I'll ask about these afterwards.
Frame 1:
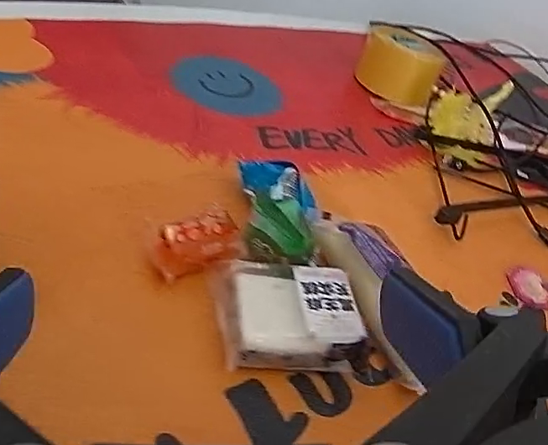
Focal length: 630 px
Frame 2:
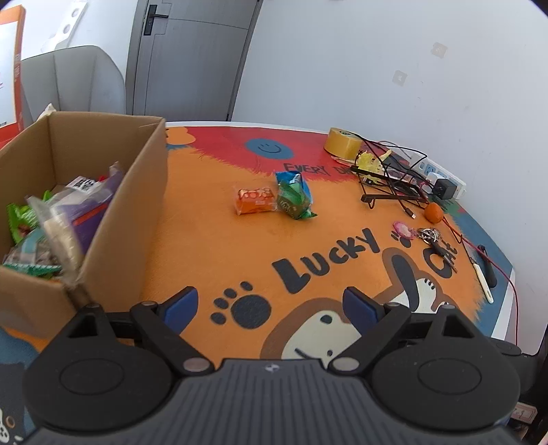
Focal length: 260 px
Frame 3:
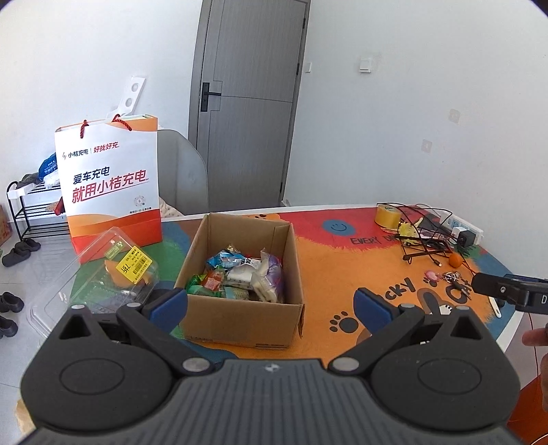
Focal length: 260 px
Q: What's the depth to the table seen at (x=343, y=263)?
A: The range from the camera to the table seen at (x=343, y=263) is 21.1 inches.
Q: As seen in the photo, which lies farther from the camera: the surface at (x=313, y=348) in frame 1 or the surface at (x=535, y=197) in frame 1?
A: As for the surface at (x=313, y=348) in frame 1 and the surface at (x=535, y=197) in frame 1, the farther away is the surface at (x=535, y=197) in frame 1.
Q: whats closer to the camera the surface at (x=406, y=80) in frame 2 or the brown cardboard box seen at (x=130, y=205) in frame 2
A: Comparing the surface at (x=406, y=80) in frame 2 and the brown cardboard box seen at (x=130, y=205) in frame 2, the smaller distance from the camera belongs to the brown cardboard box seen at (x=130, y=205) in frame 2.
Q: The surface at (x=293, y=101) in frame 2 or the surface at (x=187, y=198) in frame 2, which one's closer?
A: When the surface at (x=187, y=198) in frame 2 and the surface at (x=293, y=101) in frame 2 are compared by distance to the camera, the closer is the surface at (x=187, y=198) in frame 2.
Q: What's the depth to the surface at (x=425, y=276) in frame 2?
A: Judging by eye, the surface at (x=425, y=276) in frame 2 is 12.2 inches from the camera.
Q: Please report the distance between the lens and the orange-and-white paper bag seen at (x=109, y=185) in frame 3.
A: The orange-and-white paper bag seen at (x=109, y=185) in frame 3 lies at roughly 15.5 inches from the camera.
